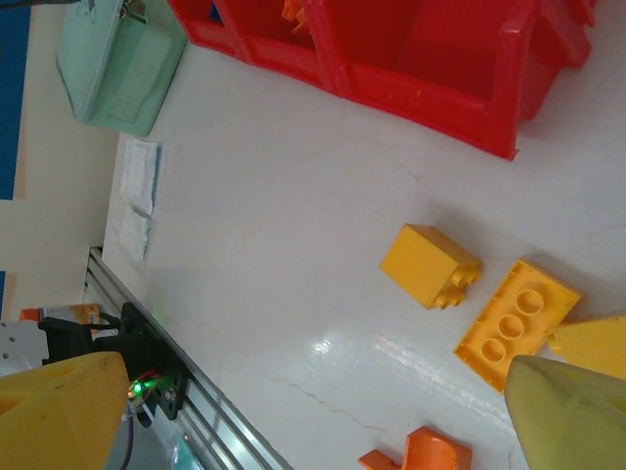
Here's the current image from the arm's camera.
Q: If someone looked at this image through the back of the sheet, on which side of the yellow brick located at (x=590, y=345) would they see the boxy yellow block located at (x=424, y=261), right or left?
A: right
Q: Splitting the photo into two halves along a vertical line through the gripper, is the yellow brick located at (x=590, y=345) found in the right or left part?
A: right
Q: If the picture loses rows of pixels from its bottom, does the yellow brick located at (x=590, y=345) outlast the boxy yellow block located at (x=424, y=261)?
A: no
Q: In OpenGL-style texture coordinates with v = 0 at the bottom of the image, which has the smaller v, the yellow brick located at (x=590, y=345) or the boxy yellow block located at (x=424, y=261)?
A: the yellow brick
